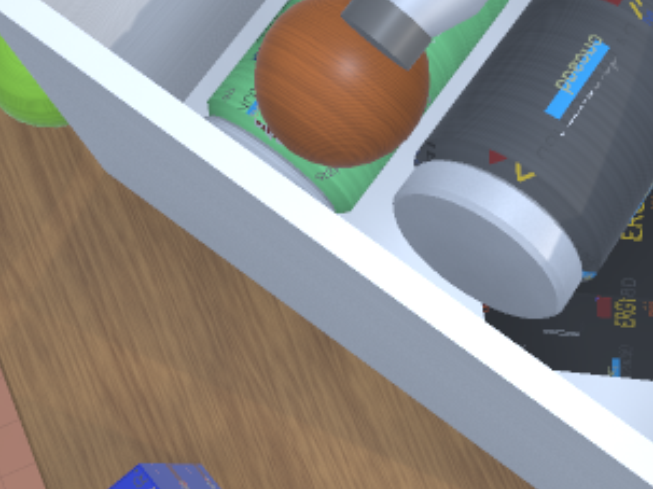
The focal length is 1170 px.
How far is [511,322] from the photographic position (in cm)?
44.9

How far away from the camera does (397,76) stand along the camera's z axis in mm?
415

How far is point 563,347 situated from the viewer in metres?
0.458

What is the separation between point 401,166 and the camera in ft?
1.800

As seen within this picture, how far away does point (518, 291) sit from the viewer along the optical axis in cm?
39.3

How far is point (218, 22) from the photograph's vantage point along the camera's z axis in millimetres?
525

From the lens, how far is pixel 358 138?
0.420m

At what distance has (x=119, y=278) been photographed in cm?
54.3

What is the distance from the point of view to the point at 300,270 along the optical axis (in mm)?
398
